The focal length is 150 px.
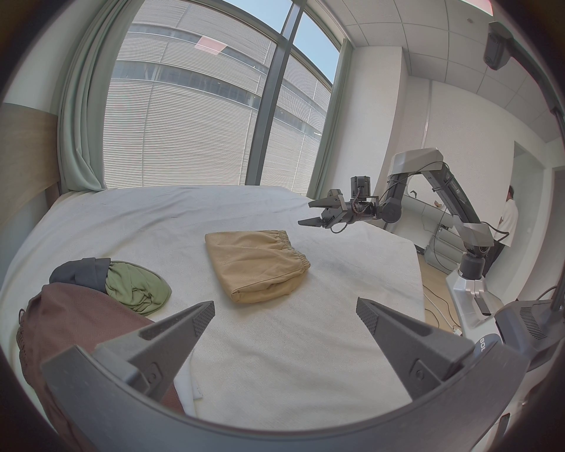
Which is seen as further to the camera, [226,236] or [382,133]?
[382,133]

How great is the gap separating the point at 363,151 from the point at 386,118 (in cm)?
55.3

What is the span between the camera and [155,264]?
0.947ft

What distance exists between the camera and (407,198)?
1.827 m

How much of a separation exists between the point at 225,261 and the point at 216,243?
0.291 ft

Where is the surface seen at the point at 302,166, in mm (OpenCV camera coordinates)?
(271, -809, 1958)

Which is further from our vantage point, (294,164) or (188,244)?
(294,164)

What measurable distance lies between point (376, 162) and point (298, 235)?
1758 mm

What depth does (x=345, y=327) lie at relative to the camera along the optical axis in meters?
0.267

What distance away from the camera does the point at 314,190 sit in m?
2.074

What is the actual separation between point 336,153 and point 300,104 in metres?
0.811

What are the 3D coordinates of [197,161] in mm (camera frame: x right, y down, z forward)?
(-702, -538, 1106)

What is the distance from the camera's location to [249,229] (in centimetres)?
57.5

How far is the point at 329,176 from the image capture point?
2077 millimetres

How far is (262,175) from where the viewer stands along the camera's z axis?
5.223ft

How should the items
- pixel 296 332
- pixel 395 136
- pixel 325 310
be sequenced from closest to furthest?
1. pixel 296 332
2. pixel 325 310
3. pixel 395 136

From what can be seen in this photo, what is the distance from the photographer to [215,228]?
1.684ft

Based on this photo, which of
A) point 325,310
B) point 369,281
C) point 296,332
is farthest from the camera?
point 369,281

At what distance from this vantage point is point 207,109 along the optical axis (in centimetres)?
96.0

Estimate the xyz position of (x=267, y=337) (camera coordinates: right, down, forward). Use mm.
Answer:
(-25, 189, 224)

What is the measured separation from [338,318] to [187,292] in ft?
1.039

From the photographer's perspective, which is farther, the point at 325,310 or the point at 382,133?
the point at 382,133

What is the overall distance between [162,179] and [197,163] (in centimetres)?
30.9
